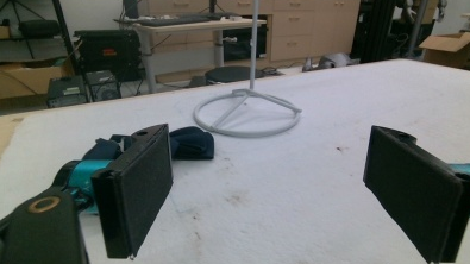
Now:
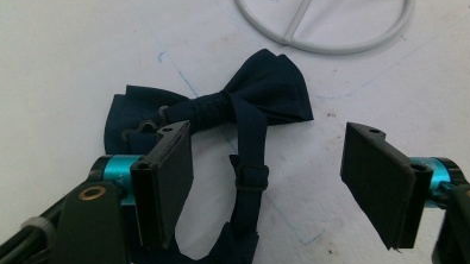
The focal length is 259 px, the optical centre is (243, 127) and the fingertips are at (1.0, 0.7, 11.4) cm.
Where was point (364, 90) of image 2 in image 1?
[253, 151]
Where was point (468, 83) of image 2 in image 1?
[323, 152]
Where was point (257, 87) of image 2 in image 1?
[184, 136]
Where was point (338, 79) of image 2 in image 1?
[239, 146]
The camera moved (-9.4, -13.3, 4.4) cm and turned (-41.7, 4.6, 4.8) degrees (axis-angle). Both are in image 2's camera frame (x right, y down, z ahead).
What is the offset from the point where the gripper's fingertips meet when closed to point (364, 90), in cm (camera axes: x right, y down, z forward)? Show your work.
Same point in image 1: (253, 151)
Lens distortion: small
With the camera's turn undone = (253, 151) rotated by (41.7, -4.6, -4.8) degrees = (224, -64)
Disparity in y = -64 - 90 = -154 px
Pixels from centre = -64 - 127 = -191 px
Depth = (focal length * move down - pixels from centre * move ahead) / disparity = (259 * (-13.3) - (-191) * 4.4) / (-154) = (-3444.7 - (-840.4)) / (-154) = -2604.3 / (-154) = 16.9 cm
Right of the camera = (x - centre x) * depth / focal length = (364 - 243) * 16.9 / 259 = 7.9 cm
Down from the camera = (y - centre y) * depth / focal length = (90 - 127) * 16.9 / 259 = -2.4 cm
From the fingertips = (right, down, depth) - fingertips = (7.9, -2.4, 16.9) - (1.0, 0.7, 11.4) = (6.9, -3.1, 5.5) cm
Between the fingers? no
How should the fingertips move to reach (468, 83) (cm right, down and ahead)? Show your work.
Same point in image 1: (323, 152)
Lens distortion: small
With the camera's turn undone = (323, 152) rotated by (41.7, -4.6, -4.8) degrees = (309, -69)
Disparity in x = 309 - 468 = -159 px
Pixels from centre = 309 - 243 = 66 px
Depth = (focal length * move right - pixels from centre * move ahead) / disparity = (259 * (-9.4) - 66 * 4.4) / (-159) = (-2434.6 - 290.4) / (-159) = -2725 / (-159) = 17.1 cm
Right of the camera = (x - centre x) * depth / focal length = (468 - 243) * 17.1 / 259 = 14.9 cm
Down from the camera = (y - centre y) * depth / focal length = (83 - 127) * 17.1 / 259 = -2.9 cm
From the fingertips = (right, down, depth) - fingertips = (14.9, -2.9, 17.1) - (1.0, 0.7, 11.4) = (13.9, -3.6, 5.7) cm
Between the fingers? no
